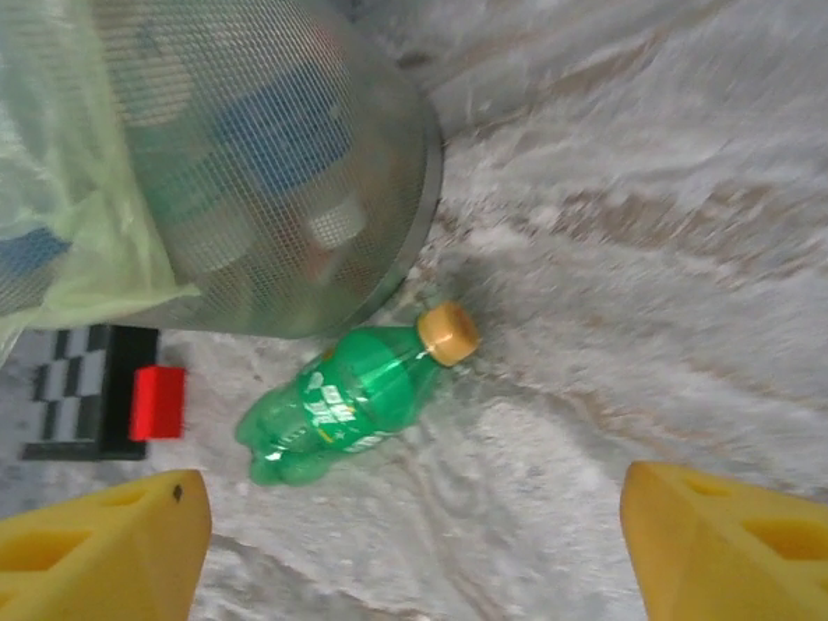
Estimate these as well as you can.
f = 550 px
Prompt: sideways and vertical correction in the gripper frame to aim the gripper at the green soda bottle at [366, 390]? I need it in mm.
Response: The gripper should go 22 mm left and 94 mm down.

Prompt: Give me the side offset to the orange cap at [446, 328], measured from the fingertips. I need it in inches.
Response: Maybe 0.7 in right.

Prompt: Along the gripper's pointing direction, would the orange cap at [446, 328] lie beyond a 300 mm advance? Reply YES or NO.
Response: NO.

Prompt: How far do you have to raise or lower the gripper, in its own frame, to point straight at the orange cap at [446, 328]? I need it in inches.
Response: The up/down offset of the orange cap at [446, 328] from the tool axis, in the gripper frame, is 2.4 in down.

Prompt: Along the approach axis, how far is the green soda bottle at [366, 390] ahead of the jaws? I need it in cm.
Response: I'd say 16.0 cm.

